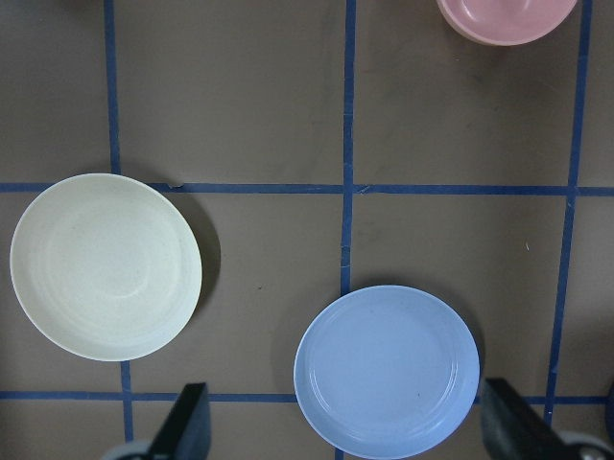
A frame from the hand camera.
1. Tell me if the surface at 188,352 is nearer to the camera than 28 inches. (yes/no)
Yes.
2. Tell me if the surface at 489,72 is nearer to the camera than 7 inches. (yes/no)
No.
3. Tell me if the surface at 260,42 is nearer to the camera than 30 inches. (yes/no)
Yes.
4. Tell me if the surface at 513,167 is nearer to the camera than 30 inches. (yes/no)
Yes.
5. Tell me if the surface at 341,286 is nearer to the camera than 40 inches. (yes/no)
Yes.
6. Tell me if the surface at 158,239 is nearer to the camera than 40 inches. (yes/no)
Yes.
